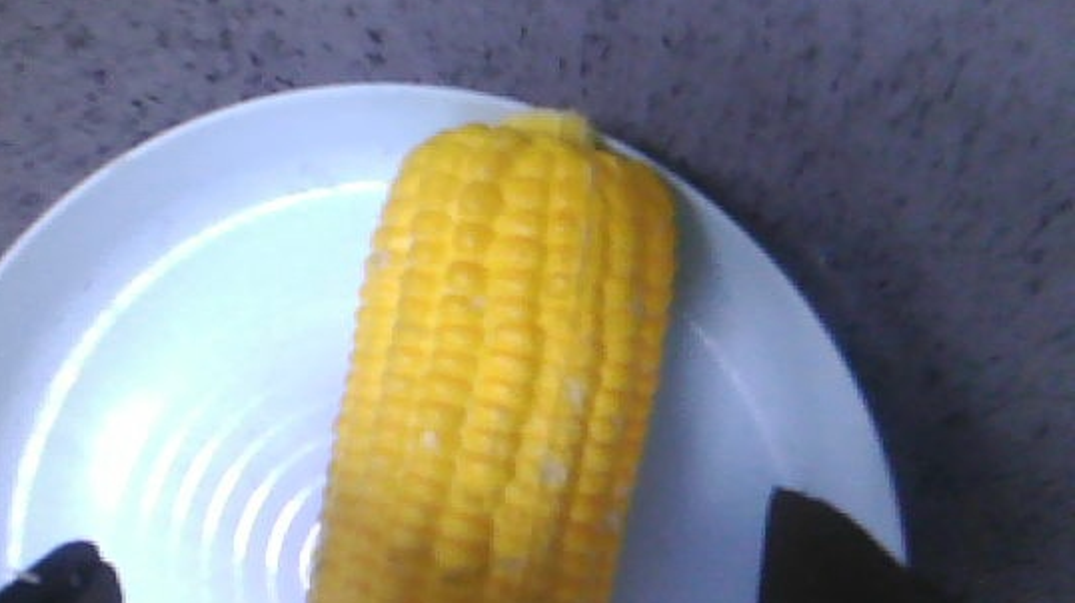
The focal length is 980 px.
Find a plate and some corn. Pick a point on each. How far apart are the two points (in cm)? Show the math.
Plate: at (130, 390), depth ~ 19.9 cm
Corn: at (522, 260), depth ~ 14.5 cm
Difference across the image ~ 7.7 cm
Depth difference = 19.9 - 14.5 = 5.4 cm
Distance = sqrt(difference across the image**2 + depth difference**2) = sqrt(7.7**2 + 5.4**2) = 9.4 cm
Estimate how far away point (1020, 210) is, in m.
0.180
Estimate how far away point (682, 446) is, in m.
0.184
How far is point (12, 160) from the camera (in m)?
0.205
